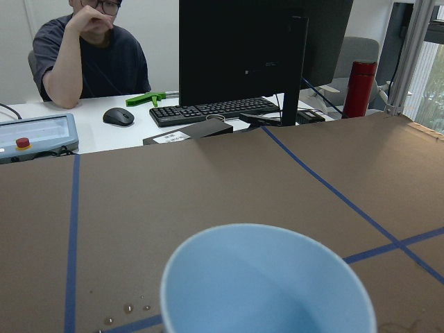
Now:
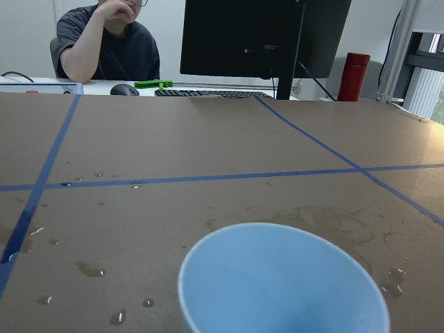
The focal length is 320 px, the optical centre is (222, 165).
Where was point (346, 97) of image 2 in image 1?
[353, 110]
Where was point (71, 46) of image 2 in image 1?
[51, 67]
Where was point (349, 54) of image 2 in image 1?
[354, 63]
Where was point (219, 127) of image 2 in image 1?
[236, 191]
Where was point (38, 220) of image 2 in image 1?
out of view
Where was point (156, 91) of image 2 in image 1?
[151, 111]
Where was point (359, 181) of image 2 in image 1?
[402, 267]
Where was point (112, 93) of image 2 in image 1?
[105, 120]
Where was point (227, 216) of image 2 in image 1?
out of view
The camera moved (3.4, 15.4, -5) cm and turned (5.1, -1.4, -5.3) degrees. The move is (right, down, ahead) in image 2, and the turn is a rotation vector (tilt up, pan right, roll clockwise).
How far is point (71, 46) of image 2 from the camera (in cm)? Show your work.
In image 1: (51, 67)
Lens distortion: small
Without the rotation = (51, 67) rotated by (-5.1, 1.4, 5.3) degrees = (73, 84)
Disparity in y = 84 − 46 = 38 px
Pixels from centre = 84 − 165 = -81 px
Depth = (focal length × move down − pixels from centre × move ahead) ÷ disparity = (320 × 15.4 − (-81) × (-5)) ÷ 38 = (4928 − 405) ÷ 38 = 4523 ÷ 38 = 119.0 cm
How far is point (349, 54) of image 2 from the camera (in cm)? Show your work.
In image 1: (354, 63)
Lens distortion: small
Without the rotation = (354, 63) rotated by (-5.1, 1.4, 5.3) degrees = (368, 105)
Disparity in y = 105 − 54 = 51 px
Pixels from centre = 105 − 165 = -60 px
Depth = (focal length × move down − pixels from centre × move ahead) ÷ disparity = (320 × 15.4 − (-60) × (-5)) ÷ 51 = (4928 − 300) ÷ 51 = 4628 ÷ 51 = 90.7 cm
